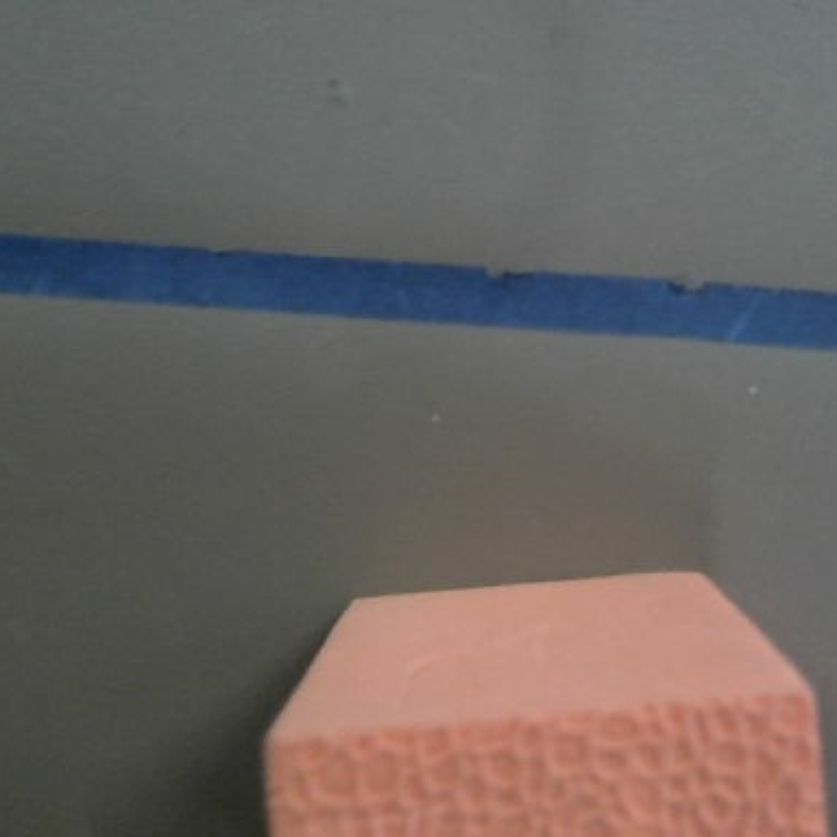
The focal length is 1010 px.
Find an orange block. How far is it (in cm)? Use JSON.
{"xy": [611, 707], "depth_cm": 11.3}
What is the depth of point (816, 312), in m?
0.171
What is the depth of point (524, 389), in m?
0.170
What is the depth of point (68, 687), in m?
0.168
